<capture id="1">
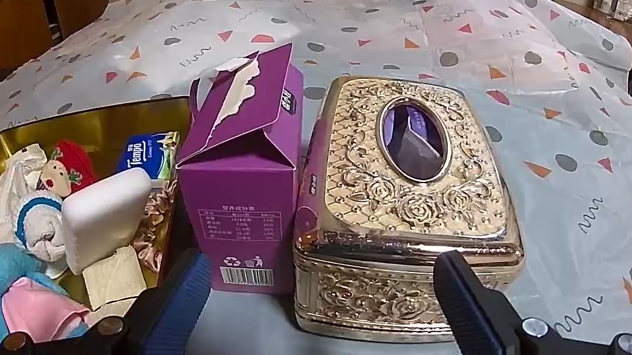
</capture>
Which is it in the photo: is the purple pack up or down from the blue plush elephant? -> Up
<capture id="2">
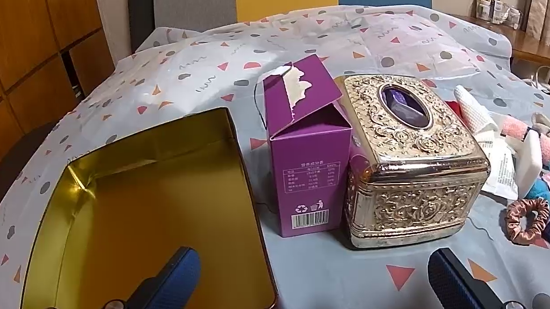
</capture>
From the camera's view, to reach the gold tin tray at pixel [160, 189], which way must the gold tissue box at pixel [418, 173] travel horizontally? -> Left
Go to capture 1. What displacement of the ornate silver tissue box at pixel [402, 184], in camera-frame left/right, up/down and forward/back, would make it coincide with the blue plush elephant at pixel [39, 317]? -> 22.4 cm to the left; 9.0 cm down; 2.1 cm back
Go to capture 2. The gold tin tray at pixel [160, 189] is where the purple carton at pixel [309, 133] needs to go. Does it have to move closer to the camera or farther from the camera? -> Farther
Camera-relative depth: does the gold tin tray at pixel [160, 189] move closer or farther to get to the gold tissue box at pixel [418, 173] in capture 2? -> Closer
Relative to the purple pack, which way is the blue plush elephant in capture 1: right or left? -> Left
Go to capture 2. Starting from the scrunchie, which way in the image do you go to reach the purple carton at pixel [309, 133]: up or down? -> Up
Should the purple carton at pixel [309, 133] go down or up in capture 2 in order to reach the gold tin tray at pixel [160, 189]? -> Down
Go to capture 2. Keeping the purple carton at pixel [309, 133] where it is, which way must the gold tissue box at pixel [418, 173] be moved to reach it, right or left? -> Left
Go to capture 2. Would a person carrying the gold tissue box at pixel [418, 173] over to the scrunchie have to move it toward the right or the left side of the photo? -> Right
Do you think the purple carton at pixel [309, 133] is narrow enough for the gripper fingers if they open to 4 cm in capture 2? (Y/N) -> N
